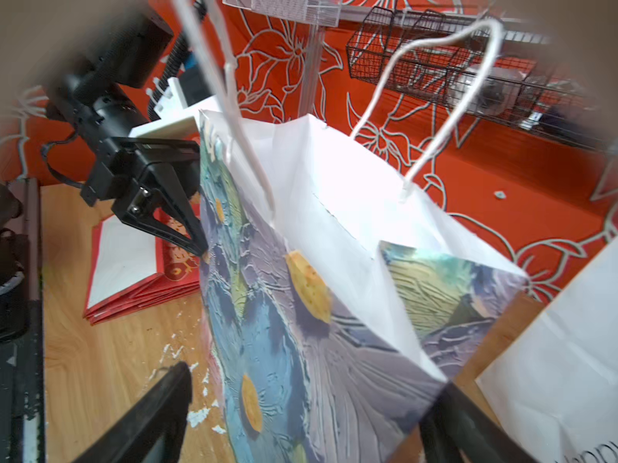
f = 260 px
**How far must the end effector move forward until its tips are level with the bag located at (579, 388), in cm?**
About 10 cm.

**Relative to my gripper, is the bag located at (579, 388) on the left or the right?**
Confirmed: right.

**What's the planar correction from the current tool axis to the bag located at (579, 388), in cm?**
You'd move 27 cm right and 16 cm down.

